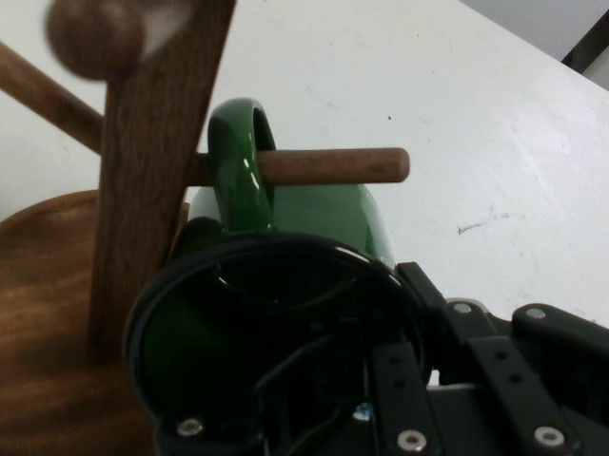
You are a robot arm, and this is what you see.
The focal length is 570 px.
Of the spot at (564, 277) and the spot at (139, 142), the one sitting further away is the spot at (564, 277).
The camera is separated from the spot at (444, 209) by 0.40 m.
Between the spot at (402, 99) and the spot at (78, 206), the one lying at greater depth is the spot at (402, 99).
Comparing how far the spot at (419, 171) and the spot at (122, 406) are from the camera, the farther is the spot at (419, 171).
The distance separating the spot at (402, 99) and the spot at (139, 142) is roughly 0.33 m.
